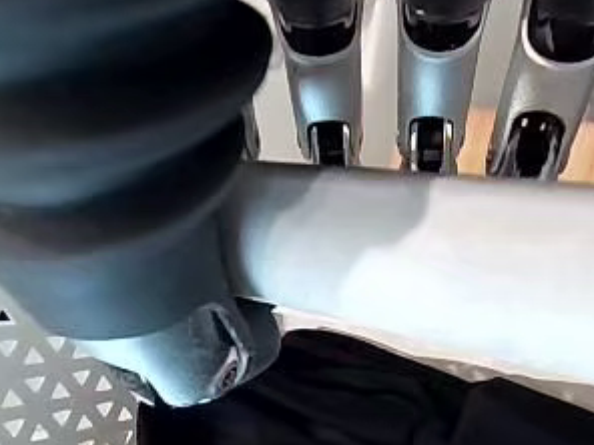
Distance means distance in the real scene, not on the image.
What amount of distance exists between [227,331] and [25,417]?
166 mm

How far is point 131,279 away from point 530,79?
0.09 metres

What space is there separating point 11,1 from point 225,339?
0.04 m

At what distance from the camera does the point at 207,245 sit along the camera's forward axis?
6.2 cm

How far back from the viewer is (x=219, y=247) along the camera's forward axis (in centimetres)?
6.5

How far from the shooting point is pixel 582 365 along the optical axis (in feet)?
0.17

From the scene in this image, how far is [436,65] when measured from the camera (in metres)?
0.13

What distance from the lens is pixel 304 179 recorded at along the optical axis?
6.4cm

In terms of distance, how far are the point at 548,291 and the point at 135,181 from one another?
36 millimetres

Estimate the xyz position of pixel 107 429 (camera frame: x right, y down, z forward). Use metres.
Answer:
(-0.072, 0.079, 0.223)

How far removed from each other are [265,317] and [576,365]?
0.04 meters

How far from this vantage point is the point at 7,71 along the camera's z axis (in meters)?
0.04

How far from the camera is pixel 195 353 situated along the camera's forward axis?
7.2 centimetres

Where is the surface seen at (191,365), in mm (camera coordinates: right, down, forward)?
(-13, 18, 73)

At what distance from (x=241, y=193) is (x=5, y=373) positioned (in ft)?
0.56

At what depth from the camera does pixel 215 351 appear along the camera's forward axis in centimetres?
7.4

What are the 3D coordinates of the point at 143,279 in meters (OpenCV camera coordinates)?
(-0.014, 0.005, 0.057)

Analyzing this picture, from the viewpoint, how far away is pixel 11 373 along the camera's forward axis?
20.2cm
